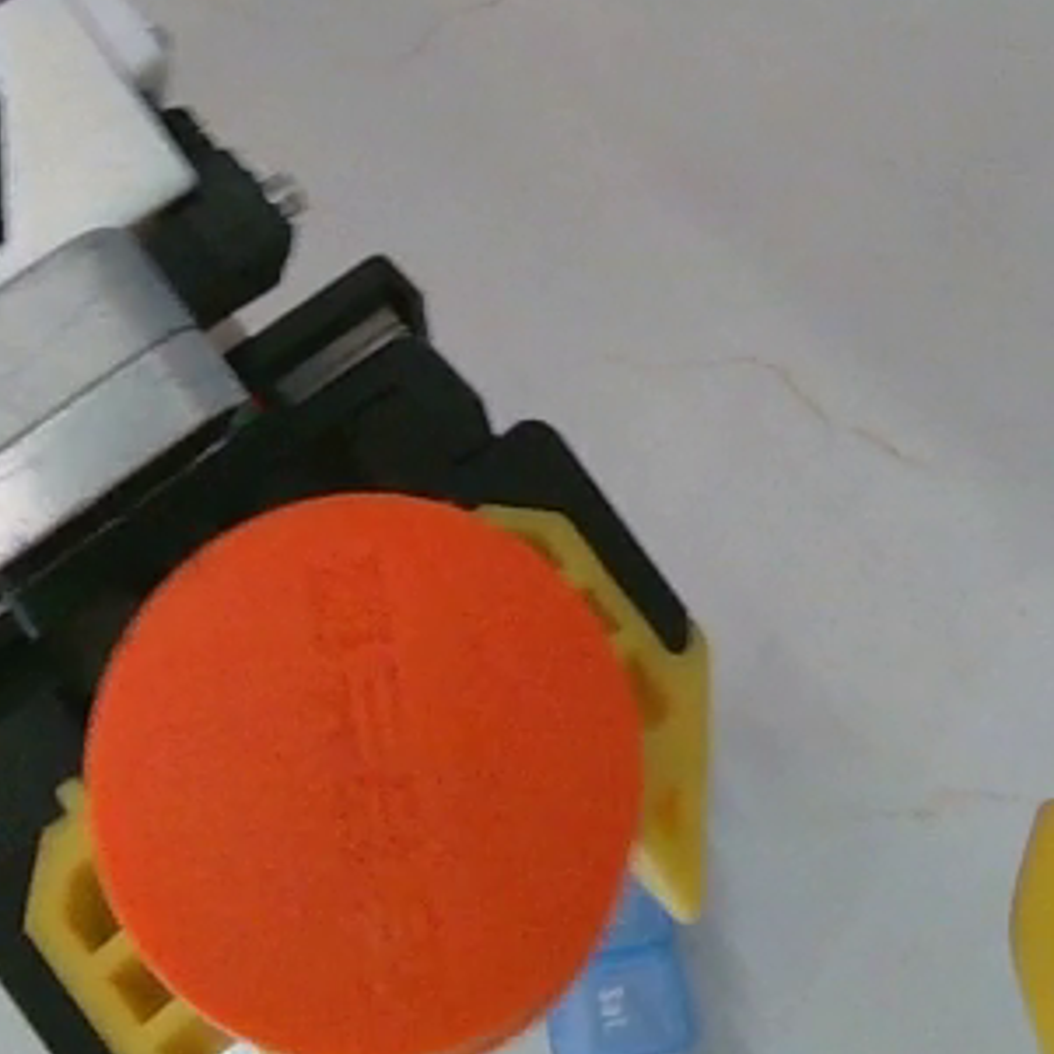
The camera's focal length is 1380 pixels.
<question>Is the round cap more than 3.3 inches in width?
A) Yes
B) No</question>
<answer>B)</answer>
